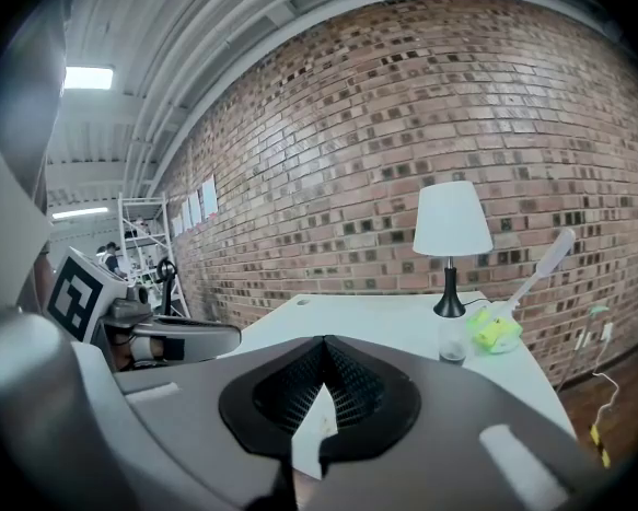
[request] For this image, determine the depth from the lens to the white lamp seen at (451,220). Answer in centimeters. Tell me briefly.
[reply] 30.1cm from the camera.
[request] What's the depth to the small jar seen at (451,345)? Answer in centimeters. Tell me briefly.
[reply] About 22.7cm from the camera.
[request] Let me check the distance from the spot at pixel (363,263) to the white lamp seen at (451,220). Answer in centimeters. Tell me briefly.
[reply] Straight line: 38.4cm.
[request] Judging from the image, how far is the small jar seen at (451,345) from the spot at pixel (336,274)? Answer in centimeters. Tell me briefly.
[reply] Just about 52.4cm.
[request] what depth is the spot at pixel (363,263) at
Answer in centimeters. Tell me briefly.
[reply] 65.2cm or so.
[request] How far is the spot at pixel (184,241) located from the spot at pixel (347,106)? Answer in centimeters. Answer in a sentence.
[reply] My estimate is 189.2cm.
